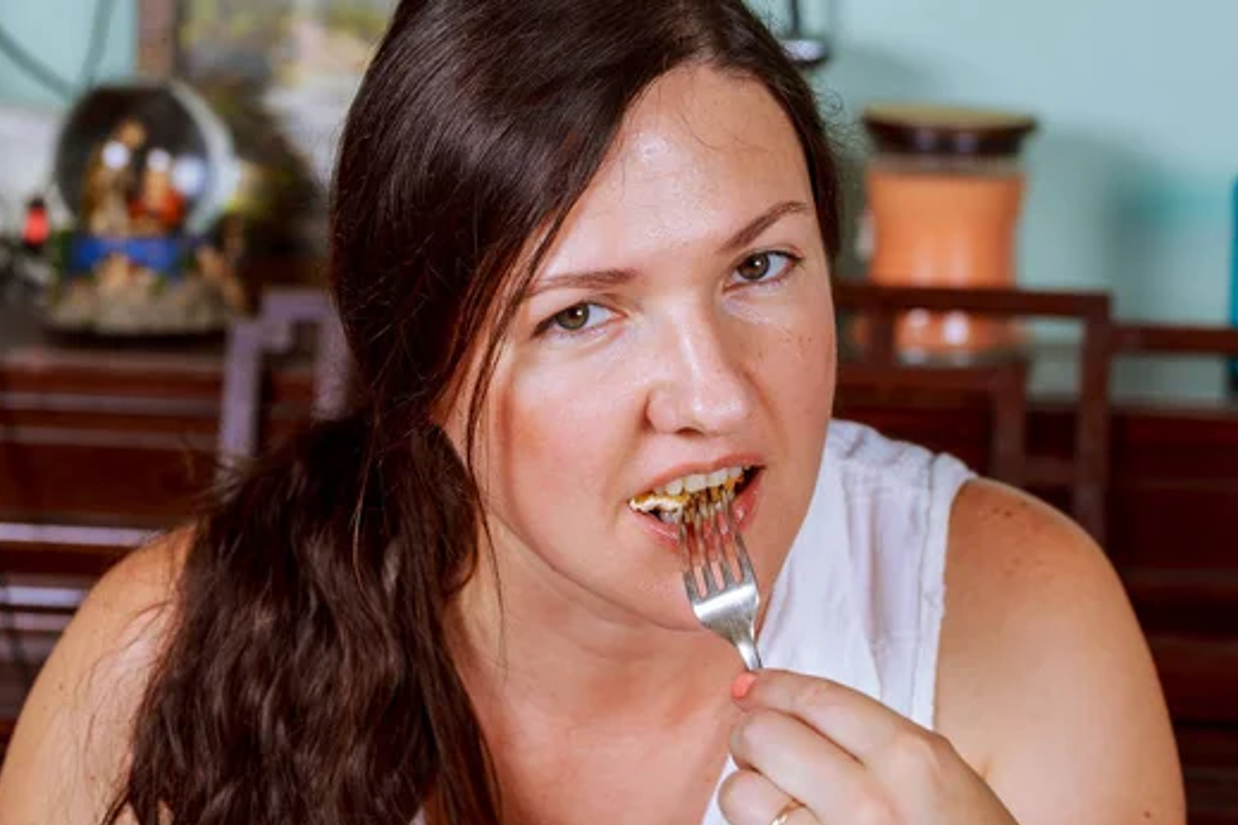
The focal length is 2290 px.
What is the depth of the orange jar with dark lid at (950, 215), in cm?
260.2
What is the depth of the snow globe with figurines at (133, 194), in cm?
259.8
